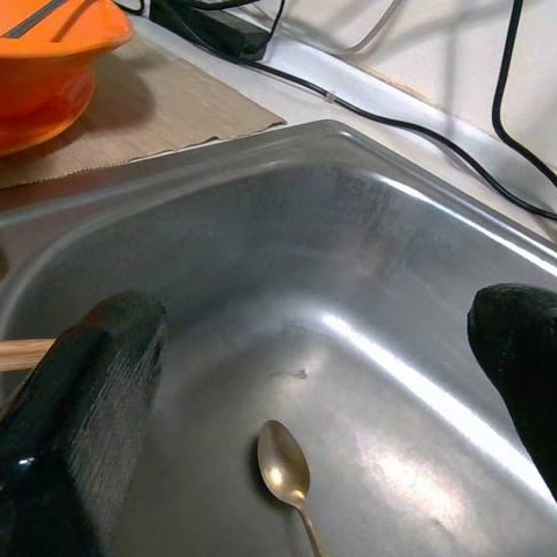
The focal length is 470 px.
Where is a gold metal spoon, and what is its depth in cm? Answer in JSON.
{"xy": [283, 470], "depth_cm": 35.8}
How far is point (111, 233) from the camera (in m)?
0.260
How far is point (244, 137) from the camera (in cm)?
37.6
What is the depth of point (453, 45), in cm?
45.0
